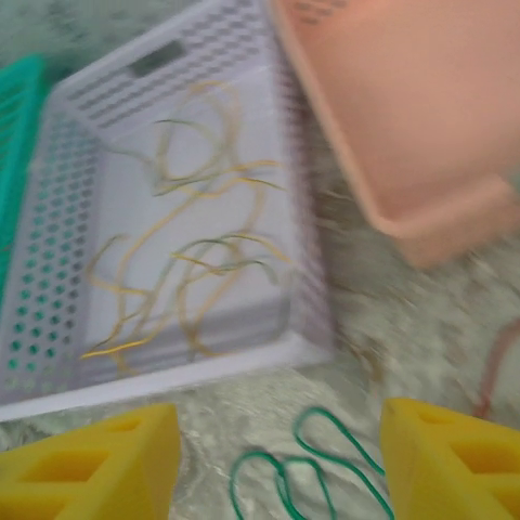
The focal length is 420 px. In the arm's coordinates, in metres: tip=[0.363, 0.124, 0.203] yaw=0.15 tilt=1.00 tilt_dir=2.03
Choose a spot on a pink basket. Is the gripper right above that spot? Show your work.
Pink basket: at (446, 108)
Going straight down, the gripper lands at: (421, 455)
Offset right in the image ~ 0.062 m
Offset up in the image ~ 0.238 m
Image right, in the arm's axes = (cos(yaw), sin(yaw)) = (cos(0.15), sin(0.15)) = (0.989, 0.149)
Image up, in the arm's axes = (-sin(yaw), cos(yaw)) = (-0.149, 0.989)
Move = offset right * image right + offset up * image up = 0.062 * (0.989, 0.149) + 0.238 * (-0.149, 0.989) = (0.026, 0.245) m
Goal = tip + move = (0.363, 0.124) + (0.026, 0.245) = (0.389, 0.369) m
Length of the move = sqrt(0.026**2 + 0.245**2) = 0.246 m
Lined up (within 0.02 m)? 0.246 >= 0.02, so no
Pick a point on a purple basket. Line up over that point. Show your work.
Purple basket: at (144, 379)
Going straight down, the gripper lands at: (421, 455)
Offset right in the image ~ -0.135 m
Offset up in the image ~ 0.043 m
Image right, in the arm's axes = (cos(yaw), sin(yaw)) = (cos(0.15), sin(0.15)) = (0.989, 0.149)
Image up, in the arm's axes = (-sin(yaw), cos(yaw)) = (-0.149, 0.989)
Move = offset right * image right + offset up * image up = -0.135 * (0.989, 0.149) + 0.043 * (-0.149, 0.989) = (-0.140, 0.022) m
Goal = tip + move = (0.363, 0.124) + (-0.140, 0.022) = (0.223, 0.146) m
Length of the move = sqrt((-0.140)**2 + 0.022**2) = 0.142 m
Lined up before the move (within 0.02 m)? 0.142 >= 0.02, so no
